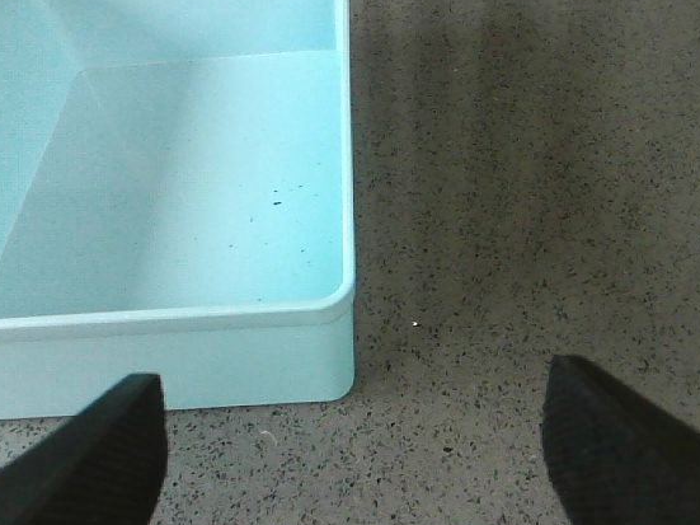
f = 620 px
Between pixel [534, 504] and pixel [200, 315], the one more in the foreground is pixel [200, 315].
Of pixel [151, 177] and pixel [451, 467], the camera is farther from pixel [151, 177].
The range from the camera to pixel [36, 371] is 11.0 inches.
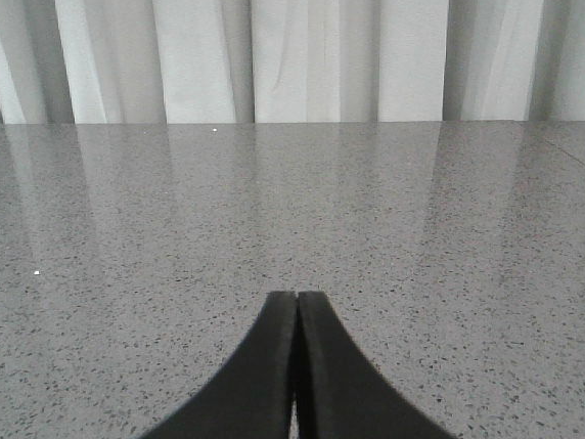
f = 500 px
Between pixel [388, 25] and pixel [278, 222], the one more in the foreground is pixel [278, 222].
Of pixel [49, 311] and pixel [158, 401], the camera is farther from pixel [49, 311].
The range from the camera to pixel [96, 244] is 15.9 inches.
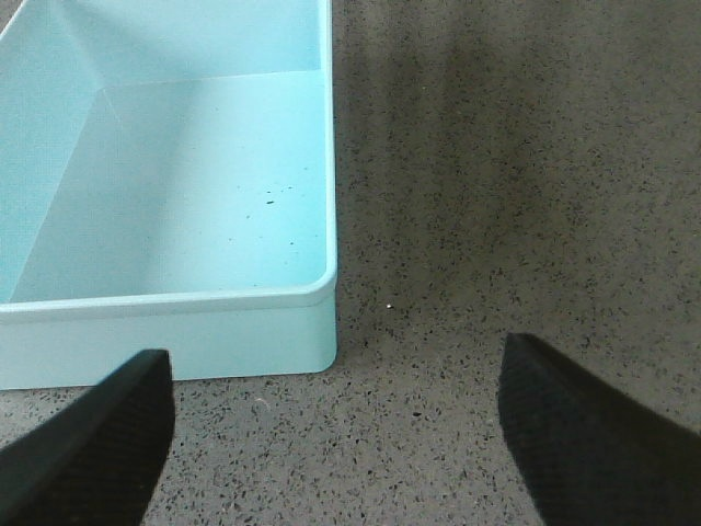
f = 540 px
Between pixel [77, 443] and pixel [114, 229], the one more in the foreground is pixel [77, 443].
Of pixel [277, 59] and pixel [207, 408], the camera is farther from pixel [277, 59].
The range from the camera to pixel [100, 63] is 19.3 inches.
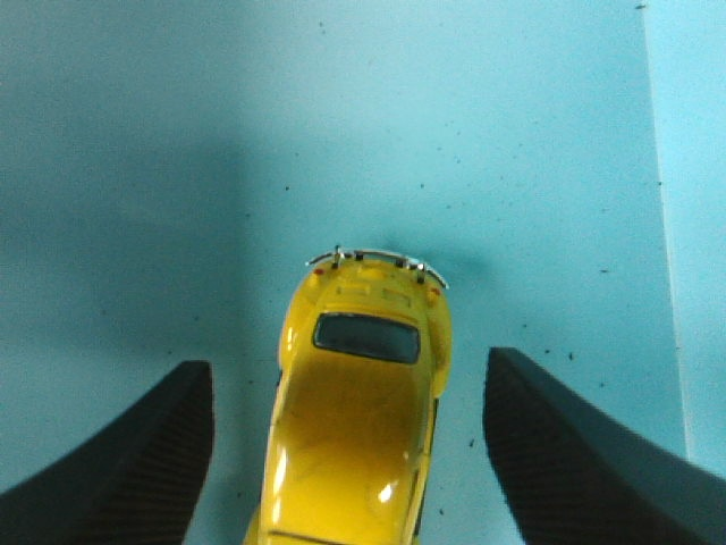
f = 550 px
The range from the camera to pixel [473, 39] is 7.2 inches.
